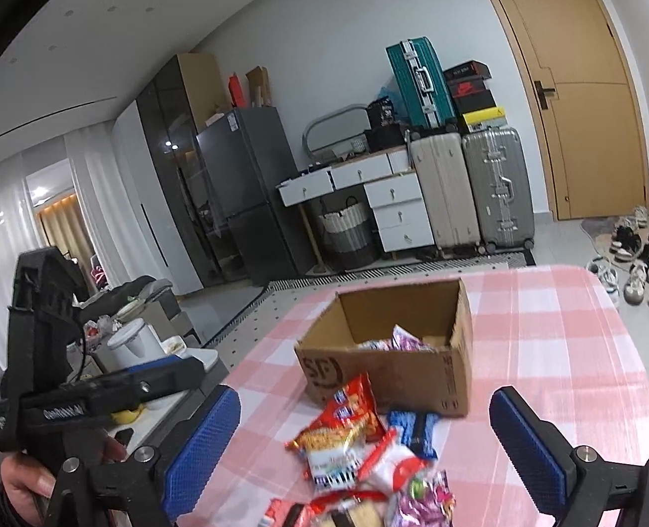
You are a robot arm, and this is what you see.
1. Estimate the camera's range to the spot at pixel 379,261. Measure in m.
About 2.70 m.
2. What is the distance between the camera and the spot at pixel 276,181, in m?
About 2.79 m.
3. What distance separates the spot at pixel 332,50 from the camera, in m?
About 2.43 m.
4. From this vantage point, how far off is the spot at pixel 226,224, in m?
About 3.22 m.
